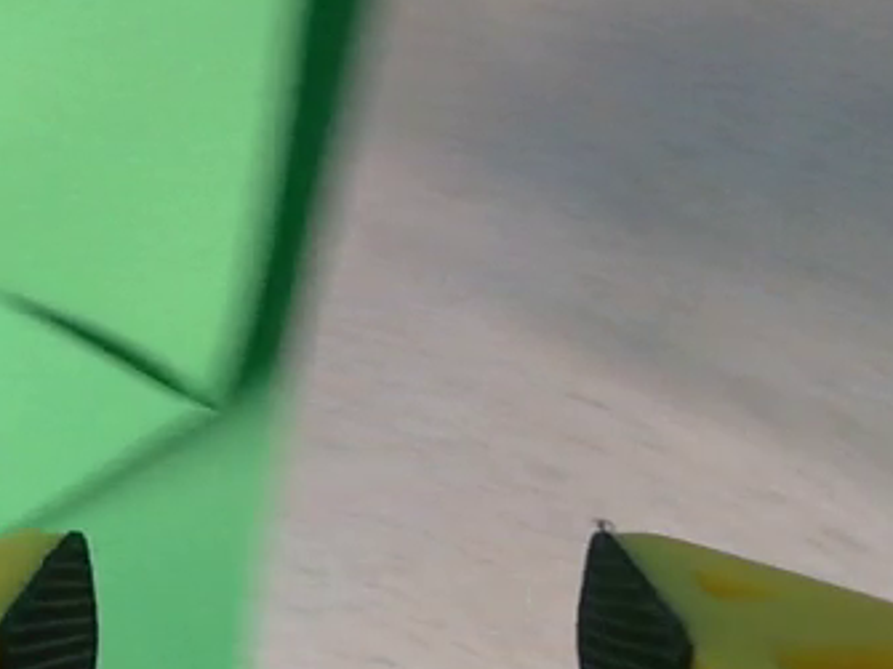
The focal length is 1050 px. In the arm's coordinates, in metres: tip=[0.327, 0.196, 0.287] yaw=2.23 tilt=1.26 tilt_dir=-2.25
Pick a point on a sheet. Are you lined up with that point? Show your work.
Sheet: pixel (65, 54)
Going straight down, the gripper lands: below the picture
Gap right in the picture ≈ -0.037 m
Gap up in the picture ≈ 0.082 m
Picture right, in the arm's axes = (cos(yaw), sin(yaw)) = (cos(2.23), sin(2.23)) = (-0.612, 0.790)
Picture up, in the arm's axes = (-sin(yaw), cos(yaw)) = (-0.790, -0.612)
Move = gap right × picture right + gap up × picture up = -0.037 × (-0.612, 0.790) + 0.082 × (-0.790, -0.612) = (-0.042, -0.079) m
Target = tip + move = (0.327, 0.196) + (-0.042, -0.079) = (0.285, 0.117) m
Distance to move = √((-0.042)² + (-0.079)²) = 0.089 m
Lined up (within 0.02 m)? 0.089 ≥ 0.02, so no
